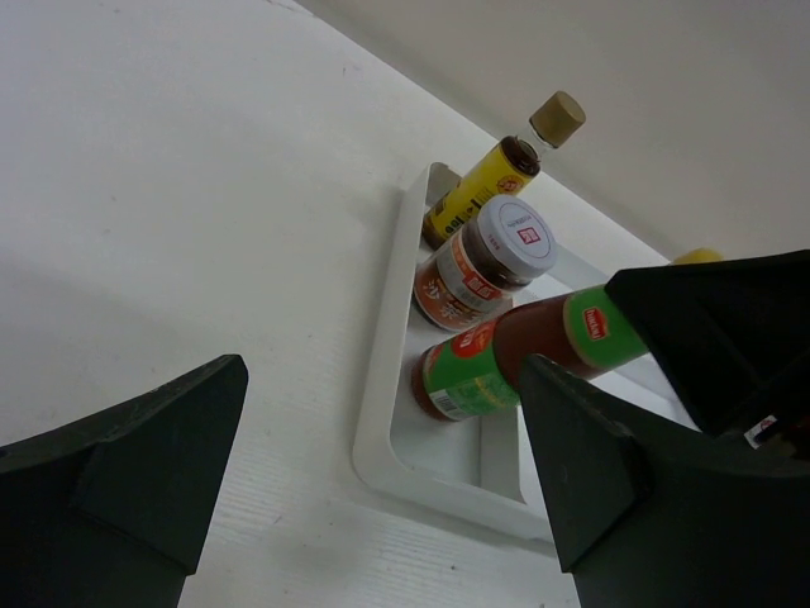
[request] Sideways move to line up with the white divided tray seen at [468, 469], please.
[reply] Right by 0.05 m
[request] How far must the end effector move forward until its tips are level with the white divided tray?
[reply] 0.05 m
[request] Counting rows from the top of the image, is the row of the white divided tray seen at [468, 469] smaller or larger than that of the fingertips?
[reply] Larger
